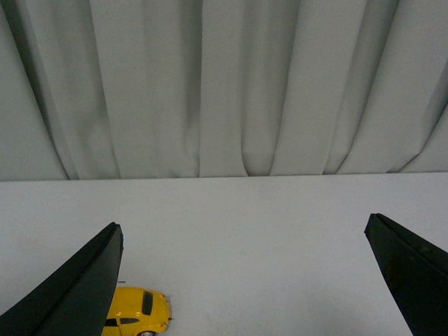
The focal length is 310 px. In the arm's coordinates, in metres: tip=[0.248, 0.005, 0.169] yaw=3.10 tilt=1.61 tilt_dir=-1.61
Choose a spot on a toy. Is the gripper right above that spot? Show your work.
Toy: at (136, 311)
Going straight down, the gripper lands: below the image
Error right in the image ≈ -0.084 m
Error up in the image ≈ 0.121 m
Image right, in the arm's axes = (cos(yaw), sin(yaw)) = (cos(3.10), sin(3.10)) = (-0.999, 0.042)
Image up, in the arm's axes = (-sin(yaw), cos(yaw)) = (-0.042, -0.999)
Move = error right × image right + error up × image up = -0.084 × (-0.999, 0.042) + 0.121 × (-0.042, -0.999) = (0.079, -0.124) m
New position = tip + move = (0.248, 0.005) + (0.079, -0.124) = (0.327, -0.119) m
Distance to move = √(0.079² + (-0.124)²) = 0.147 m
Lined up (within 0.02 m)? 0.147 ≥ 0.02, so no
